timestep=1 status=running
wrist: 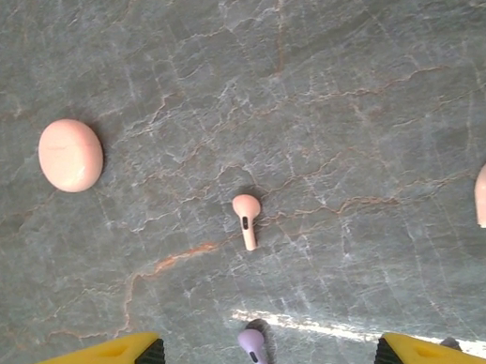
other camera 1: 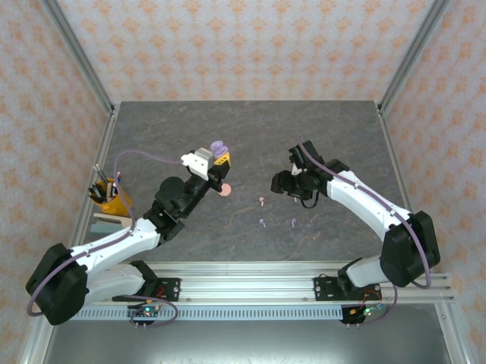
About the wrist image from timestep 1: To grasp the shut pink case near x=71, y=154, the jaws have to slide left.
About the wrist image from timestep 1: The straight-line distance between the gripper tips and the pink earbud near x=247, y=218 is four inches.
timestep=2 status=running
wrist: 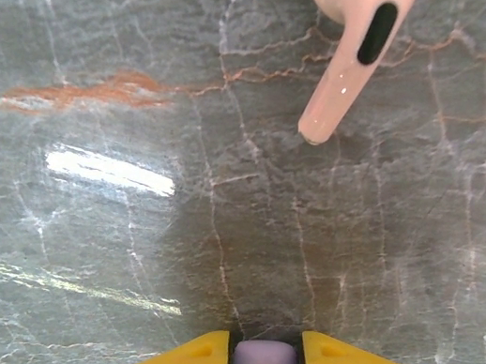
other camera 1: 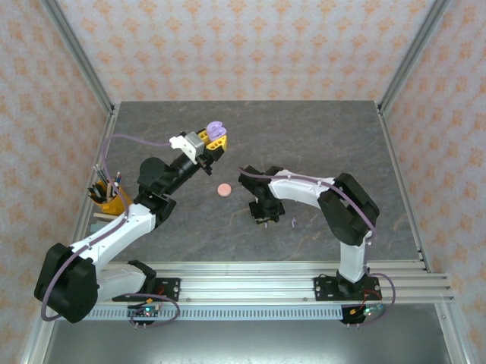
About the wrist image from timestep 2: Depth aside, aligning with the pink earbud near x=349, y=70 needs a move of zero inches right and three inches up.
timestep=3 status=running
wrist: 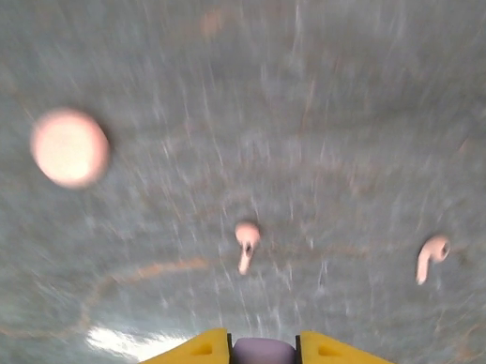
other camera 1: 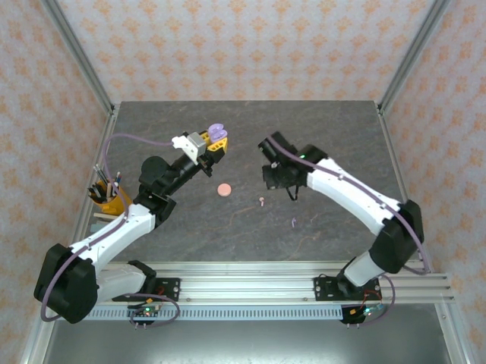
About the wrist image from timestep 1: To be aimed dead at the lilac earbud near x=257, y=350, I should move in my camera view down.
